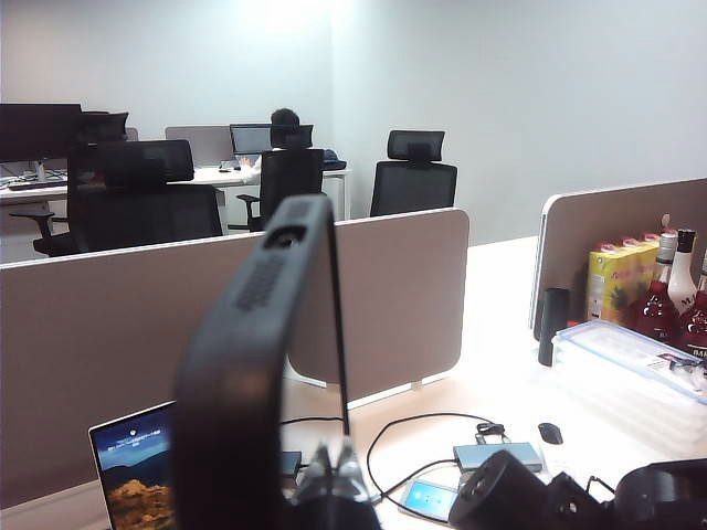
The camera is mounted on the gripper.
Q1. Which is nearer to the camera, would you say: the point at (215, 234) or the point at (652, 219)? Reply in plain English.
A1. In this photo, of the point at (215, 234) and the point at (652, 219), the one closer to the camera is the point at (652, 219).

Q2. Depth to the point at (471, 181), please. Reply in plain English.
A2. From where the picture was taken, the point at (471, 181) is about 3.46 metres away.

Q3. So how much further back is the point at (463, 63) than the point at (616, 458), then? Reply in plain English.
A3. The point at (463, 63) sits deeper in the scene than the point at (616, 458), by 2.58 metres.

